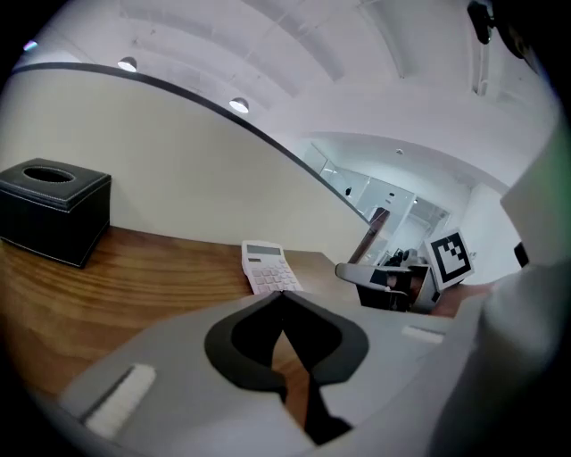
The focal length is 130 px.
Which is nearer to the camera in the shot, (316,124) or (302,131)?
(316,124)

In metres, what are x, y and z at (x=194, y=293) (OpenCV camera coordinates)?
(-0.135, 0.101, 0.172)

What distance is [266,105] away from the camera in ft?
10.671

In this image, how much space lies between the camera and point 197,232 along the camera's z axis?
0.272 metres

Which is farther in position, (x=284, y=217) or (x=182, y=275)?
(x=284, y=217)

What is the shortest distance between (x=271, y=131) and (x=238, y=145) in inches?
159.58

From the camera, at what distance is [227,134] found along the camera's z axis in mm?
209

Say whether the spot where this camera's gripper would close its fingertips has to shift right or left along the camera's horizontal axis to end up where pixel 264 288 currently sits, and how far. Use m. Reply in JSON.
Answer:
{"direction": "left", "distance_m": 0.043}

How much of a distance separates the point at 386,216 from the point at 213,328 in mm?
1823

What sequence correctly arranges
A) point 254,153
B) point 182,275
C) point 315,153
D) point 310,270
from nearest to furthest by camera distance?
1. point 182,275
2. point 254,153
3. point 310,270
4. point 315,153

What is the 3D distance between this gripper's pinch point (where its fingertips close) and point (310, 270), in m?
0.327

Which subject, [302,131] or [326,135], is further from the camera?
[302,131]

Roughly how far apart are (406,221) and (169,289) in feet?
13.205

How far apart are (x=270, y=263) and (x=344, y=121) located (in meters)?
2.778

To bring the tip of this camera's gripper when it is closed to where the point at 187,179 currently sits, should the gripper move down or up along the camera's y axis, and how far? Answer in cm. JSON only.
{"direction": "up", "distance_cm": 14.1}

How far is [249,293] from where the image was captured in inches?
8.98

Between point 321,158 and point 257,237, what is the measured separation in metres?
4.218

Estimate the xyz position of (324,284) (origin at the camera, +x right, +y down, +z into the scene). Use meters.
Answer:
(0.124, 0.174, 0.383)

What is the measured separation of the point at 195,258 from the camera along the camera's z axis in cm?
23.2

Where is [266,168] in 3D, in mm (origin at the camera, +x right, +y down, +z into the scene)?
(-39, -133, 287)

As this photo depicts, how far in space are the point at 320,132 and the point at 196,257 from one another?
9.872 feet

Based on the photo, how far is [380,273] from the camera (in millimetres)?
151

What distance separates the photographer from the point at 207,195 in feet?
0.814

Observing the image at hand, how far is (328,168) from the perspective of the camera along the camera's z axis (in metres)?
4.048

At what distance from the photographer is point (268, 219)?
0.365 m

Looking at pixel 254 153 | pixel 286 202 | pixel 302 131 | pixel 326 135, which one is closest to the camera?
pixel 254 153

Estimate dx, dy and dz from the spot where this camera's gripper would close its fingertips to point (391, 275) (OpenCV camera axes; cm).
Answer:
(13.5, 1.1, 3.6)
